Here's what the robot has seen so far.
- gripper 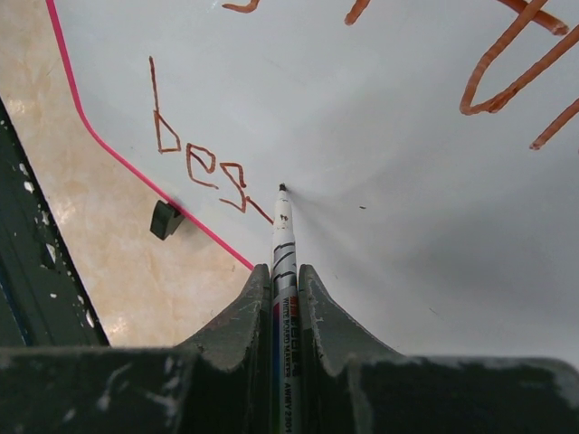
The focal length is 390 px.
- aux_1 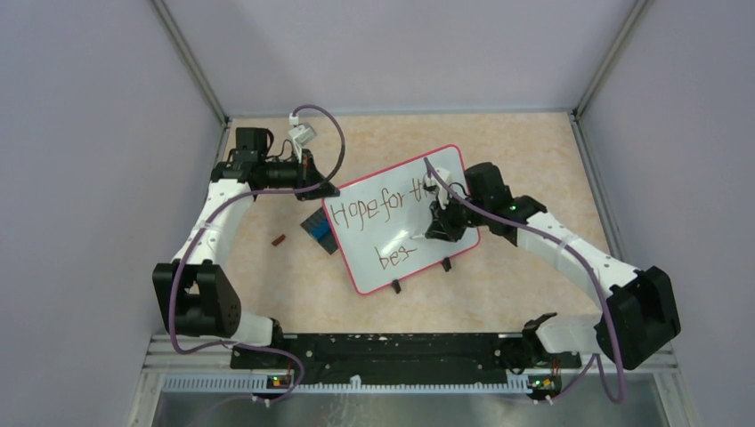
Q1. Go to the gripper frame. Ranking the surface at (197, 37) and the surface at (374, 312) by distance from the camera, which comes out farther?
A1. The surface at (374, 312).

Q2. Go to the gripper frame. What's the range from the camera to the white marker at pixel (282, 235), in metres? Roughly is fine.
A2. 0.16 m.

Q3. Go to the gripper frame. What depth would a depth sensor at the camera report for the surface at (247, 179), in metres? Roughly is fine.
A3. 0.21 m.

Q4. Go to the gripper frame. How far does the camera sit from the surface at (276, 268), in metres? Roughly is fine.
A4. 0.14 m.

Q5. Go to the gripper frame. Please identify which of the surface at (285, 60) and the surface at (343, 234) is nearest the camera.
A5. The surface at (285, 60).

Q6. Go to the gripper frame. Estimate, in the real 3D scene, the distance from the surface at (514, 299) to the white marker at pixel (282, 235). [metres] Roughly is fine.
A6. 0.09 m.

